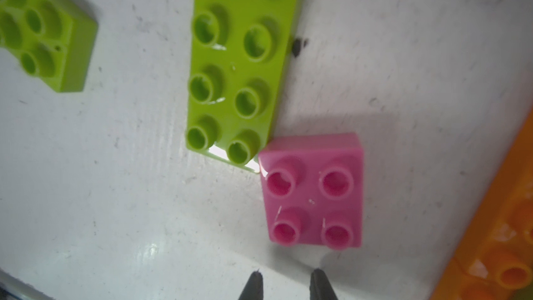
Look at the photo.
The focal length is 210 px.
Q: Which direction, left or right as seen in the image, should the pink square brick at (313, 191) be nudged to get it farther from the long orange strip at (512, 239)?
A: left
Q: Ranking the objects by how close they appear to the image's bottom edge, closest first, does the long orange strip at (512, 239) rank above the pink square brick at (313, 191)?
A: yes
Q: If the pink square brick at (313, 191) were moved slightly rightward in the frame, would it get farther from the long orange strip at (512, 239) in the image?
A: no
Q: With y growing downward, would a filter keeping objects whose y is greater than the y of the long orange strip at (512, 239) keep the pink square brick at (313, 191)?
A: no
